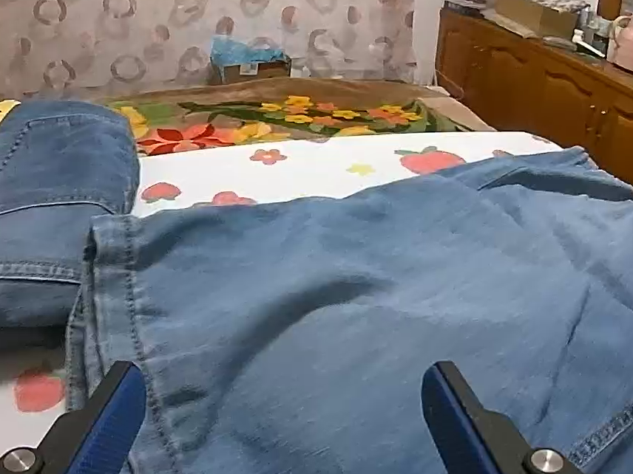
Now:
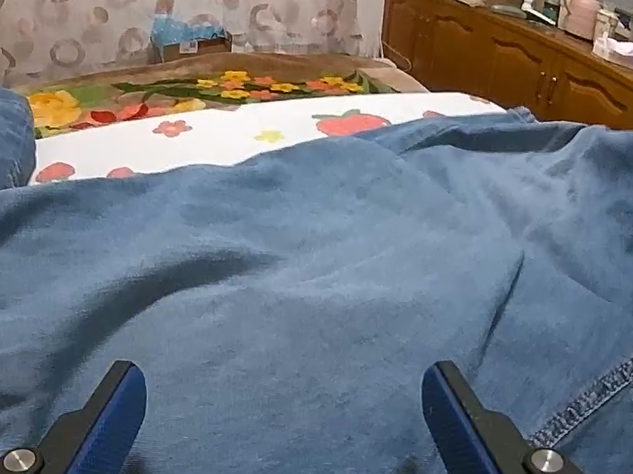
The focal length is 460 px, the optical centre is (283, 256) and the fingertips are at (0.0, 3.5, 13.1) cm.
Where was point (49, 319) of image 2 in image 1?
[226, 326]
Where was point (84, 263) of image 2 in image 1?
[242, 280]
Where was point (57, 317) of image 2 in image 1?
[233, 325]
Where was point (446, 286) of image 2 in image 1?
[531, 309]
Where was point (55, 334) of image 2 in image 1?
[232, 340]
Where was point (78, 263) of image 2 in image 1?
[234, 279]
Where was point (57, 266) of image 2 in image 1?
[216, 281]
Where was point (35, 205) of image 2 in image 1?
[189, 225]
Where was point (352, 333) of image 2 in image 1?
[463, 346]
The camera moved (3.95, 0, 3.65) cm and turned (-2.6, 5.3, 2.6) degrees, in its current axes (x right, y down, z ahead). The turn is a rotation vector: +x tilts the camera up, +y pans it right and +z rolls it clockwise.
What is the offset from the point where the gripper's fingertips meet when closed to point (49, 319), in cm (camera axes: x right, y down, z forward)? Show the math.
In image 1: (226, 326)
Lens distortion: too large to triangulate
Estimated depth ≈ 14.4 cm
Right of the camera ≈ -8.2 cm
Down from the camera ≈ 2.2 cm
From the fingertips = (right, down, depth) - fingertips = (-8.2, 2.2, 14.4) - (0.0, 3.5, 13.1) = (-8.2, -1.3, 1.3) cm
Between the fingers? no
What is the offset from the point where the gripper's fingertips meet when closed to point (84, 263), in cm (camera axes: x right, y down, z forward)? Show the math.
In image 1: (242, 280)
Lens distortion: too large to triangulate
Estimated depth ≈ 16.8 cm
Right of the camera ≈ -7.8 cm
Down from the camera ≈ 0.3 cm
From the fingertips = (right, down, depth) - fingertips = (-7.8, 0.3, 16.8) - (0.0, 3.5, 13.1) = (-7.8, -3.2, 3.7) cm
Between the fingers? no
